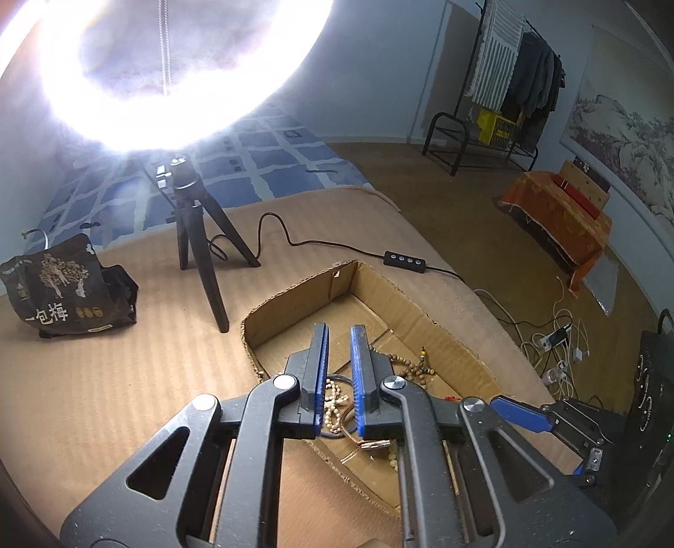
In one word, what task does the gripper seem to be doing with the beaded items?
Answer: Sorting
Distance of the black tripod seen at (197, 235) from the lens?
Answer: Roughly 24.1 cm.
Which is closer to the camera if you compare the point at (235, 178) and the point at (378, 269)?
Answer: The point at (378, 269) is closer to the camera.
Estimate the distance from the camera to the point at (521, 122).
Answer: The depth is 158.7 cm.
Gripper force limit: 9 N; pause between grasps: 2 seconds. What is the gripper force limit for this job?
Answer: The gripper force limit is 9 N.
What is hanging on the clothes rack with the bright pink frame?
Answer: The rack's frame is black, not bright pink, and clothes are hanging on it.
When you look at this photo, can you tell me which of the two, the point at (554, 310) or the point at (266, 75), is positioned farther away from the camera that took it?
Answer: The point at (554, 310) is further away.
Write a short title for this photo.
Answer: Gripper above a cardboard box
